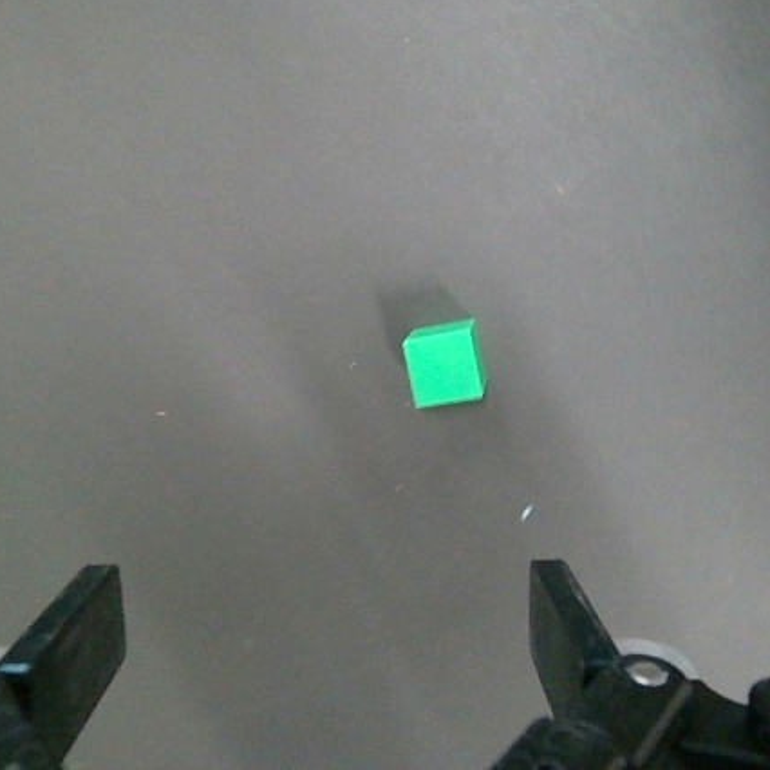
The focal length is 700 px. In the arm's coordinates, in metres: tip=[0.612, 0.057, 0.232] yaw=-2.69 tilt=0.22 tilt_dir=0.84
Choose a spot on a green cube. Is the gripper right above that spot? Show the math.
Green cube: at (445, 355)
Spot straight below the gripper: (432, 398)
Gap right in the image ≈ 0.007 m
Gap up in the image ≈ 0.022 m
Image right, in the arm's axes = (cos(yaw), sin(yaw)) = (cos(-2.69), sin(-2.69)) = (-0.900, -0.436)
Image up, in the arm's axes = (-sin(yaw), cos(yaw)) = (0.436, -0.900)
Move = gap right × image right + gap up × image up = 0.007 × (-0.900, -0.436) + 0.022 × (0.436, -0.900) = (0.003, -0.023) m
New position = tip + move = (0.612, 0.057) + (0.003, -0.023) = (0.615, 0.034) m
Distance to move = √(0.003² + (-0.023)²) = 0.023 m
Lined up (within 0.02 m)? 0.023 ≥ 0.02, so no
